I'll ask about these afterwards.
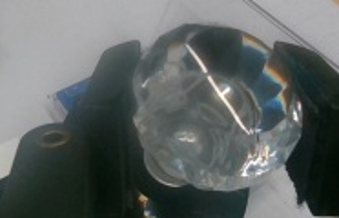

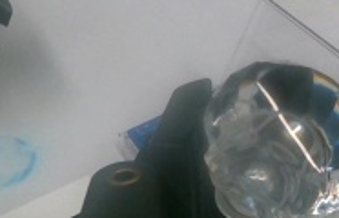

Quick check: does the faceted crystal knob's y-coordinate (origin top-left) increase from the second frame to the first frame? no
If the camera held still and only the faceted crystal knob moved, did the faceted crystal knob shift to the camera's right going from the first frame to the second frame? yes
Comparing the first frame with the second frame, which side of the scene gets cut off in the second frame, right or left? right
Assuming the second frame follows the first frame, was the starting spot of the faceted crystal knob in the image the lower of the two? no
